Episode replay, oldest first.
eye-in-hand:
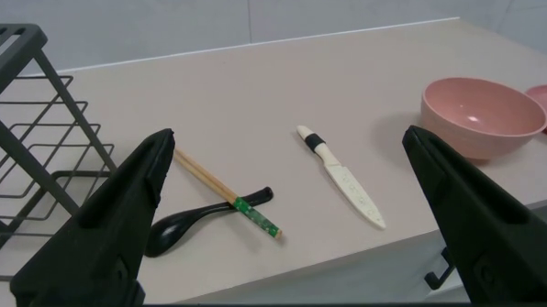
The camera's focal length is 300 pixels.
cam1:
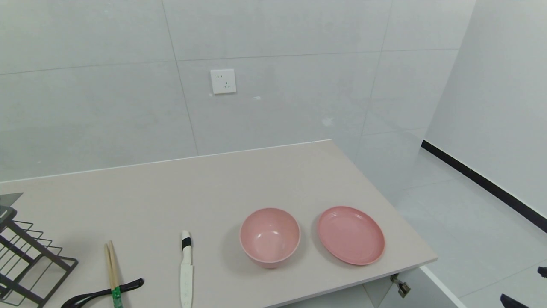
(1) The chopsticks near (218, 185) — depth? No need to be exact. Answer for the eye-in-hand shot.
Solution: 38 centimetres
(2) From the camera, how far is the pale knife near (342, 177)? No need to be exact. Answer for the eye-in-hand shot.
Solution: 39 centimetres
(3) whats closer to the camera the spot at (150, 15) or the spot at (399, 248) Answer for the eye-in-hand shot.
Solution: the spot at (399, 248)
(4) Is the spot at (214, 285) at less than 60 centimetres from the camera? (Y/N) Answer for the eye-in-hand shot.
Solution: Y
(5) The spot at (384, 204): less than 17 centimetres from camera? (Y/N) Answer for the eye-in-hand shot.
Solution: N
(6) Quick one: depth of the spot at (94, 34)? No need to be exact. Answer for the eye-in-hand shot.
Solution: 66 centimetres
